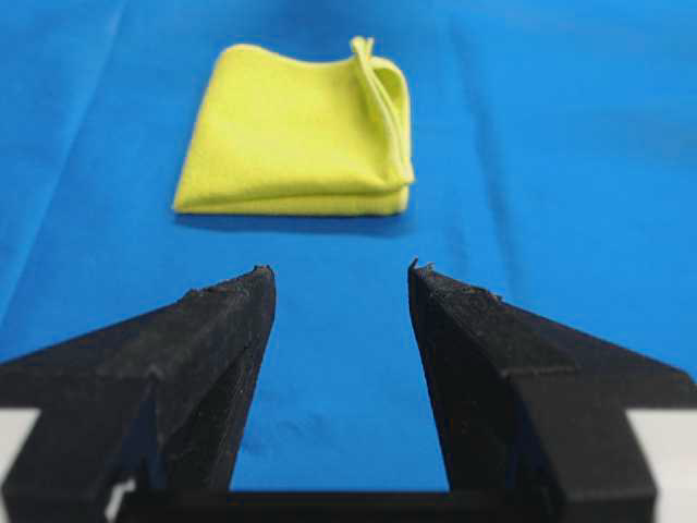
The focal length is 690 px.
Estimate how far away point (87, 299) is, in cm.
37.3
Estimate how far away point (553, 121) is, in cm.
46.6
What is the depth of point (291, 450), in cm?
31.7
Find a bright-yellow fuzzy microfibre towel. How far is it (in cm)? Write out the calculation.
Pixel: (296, 136)
Edges: (195, 126), (408, 126)
Size in the image = 408 − 195 = 213 px
Physical size ≈ 13.5 cm
Depth = focal length × physical size / size in the image = 690 × 13.5 / 213 = 43.7 cm
